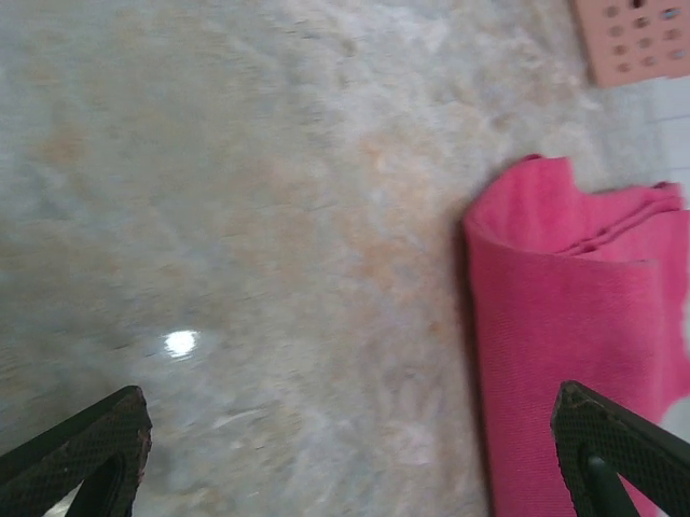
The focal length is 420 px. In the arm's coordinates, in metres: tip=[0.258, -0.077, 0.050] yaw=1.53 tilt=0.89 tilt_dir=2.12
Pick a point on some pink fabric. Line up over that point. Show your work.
Pink fabric: at (578, 274)
Where the gripper would land: (248, 372)
Error right in the image ~ 0.123 m
Error up in the image ~ 0.026 m
Image right, in the arm's axes = (cos(yaw), sin(yaw)) = (cos(1.53), sin(1.53)) = (0.041, 0.999)
Image up, in the arm's axes = (-sin(yaw), cos(yaw)) = (-0.999, 0.041)
Move = error right * image right + error up * image up = 0.123 * (0.041, 0.999) + 0.026 * (-0.999, 0.041) = (-0.021, 0.124) m
New position = tip + move = (0.258, -0.077) + (-0.021, 0.124) = (0.237, 0.047) m
Distance to move = sqrt((-0.021)**2 + 0.124**2) = 0.126 m
Already lined up (within 0.02 m)? 0.126 >= 0.02, so no
